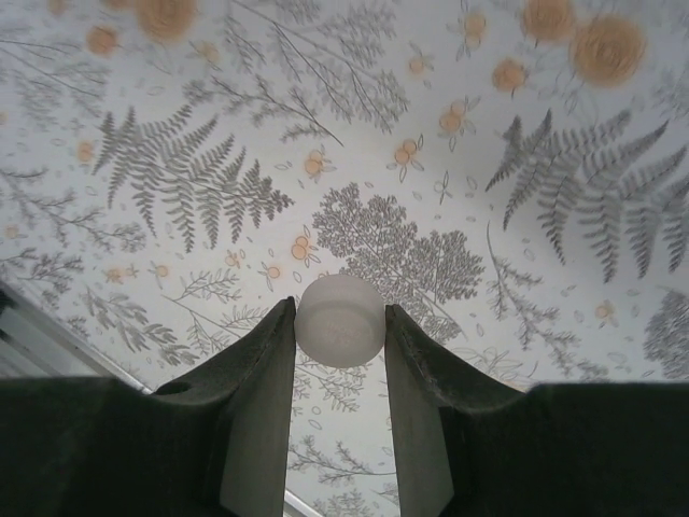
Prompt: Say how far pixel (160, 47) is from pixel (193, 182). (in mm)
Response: 98 millimetres

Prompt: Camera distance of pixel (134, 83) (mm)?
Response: 307 millimetres

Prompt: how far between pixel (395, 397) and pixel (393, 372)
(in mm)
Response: 7 millimetres

